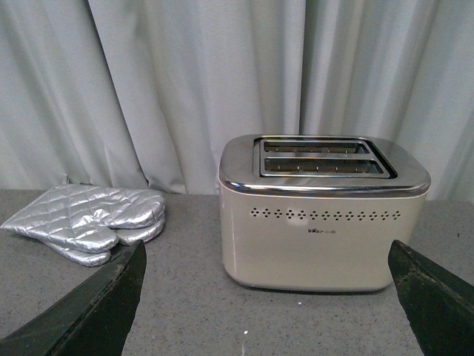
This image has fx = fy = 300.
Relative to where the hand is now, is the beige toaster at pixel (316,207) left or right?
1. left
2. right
2. right
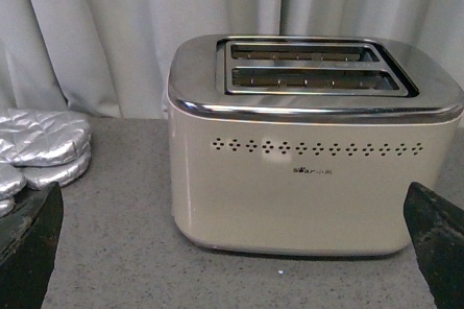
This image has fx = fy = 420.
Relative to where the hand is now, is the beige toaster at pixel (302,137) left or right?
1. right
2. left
1. right
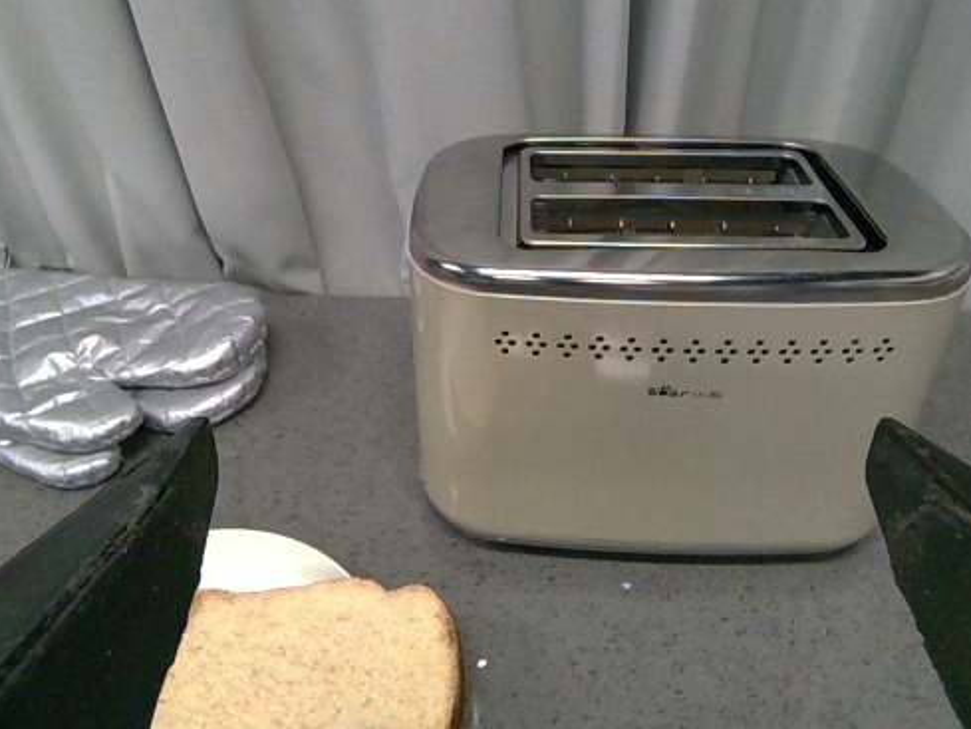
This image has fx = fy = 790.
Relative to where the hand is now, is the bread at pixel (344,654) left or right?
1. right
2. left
2. left
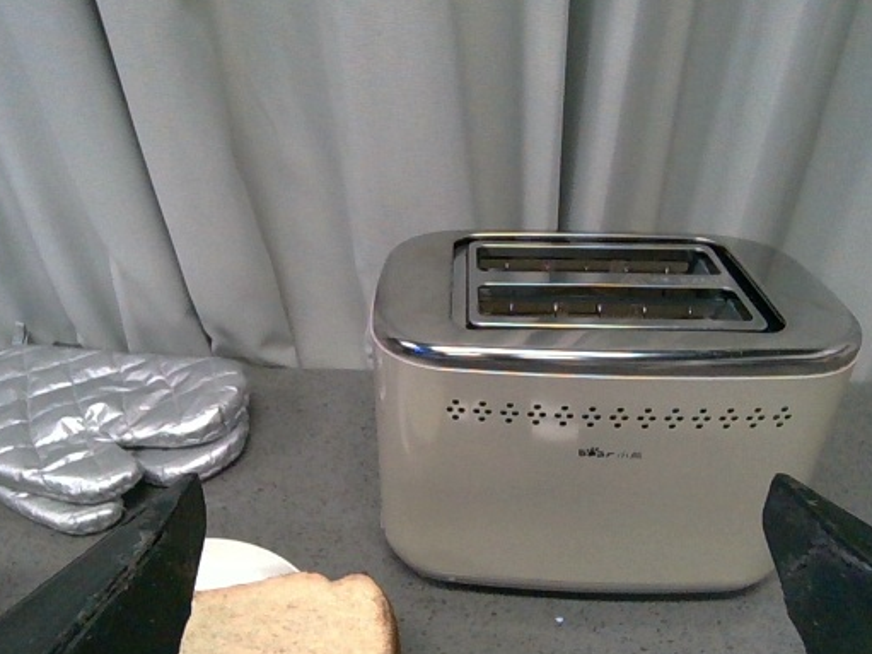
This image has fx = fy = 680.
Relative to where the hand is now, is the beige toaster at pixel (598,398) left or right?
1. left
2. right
2. right
